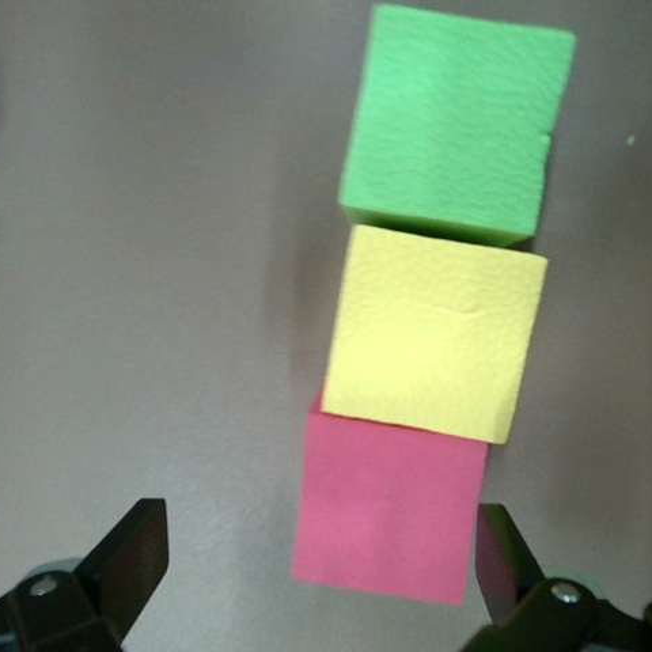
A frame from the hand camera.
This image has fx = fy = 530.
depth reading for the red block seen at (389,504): 17 cm.
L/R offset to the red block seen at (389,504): Right 2 cm.
